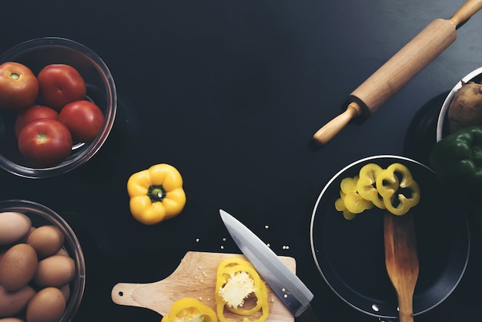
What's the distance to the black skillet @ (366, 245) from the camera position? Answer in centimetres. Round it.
It's about 91 centimetres away.
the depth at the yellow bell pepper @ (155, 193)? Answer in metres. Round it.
Close to 0.89 metres.
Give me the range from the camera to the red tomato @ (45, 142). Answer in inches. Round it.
That's 32 inches.
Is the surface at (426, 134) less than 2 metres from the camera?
Yep.
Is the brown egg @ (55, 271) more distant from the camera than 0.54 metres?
Yep.
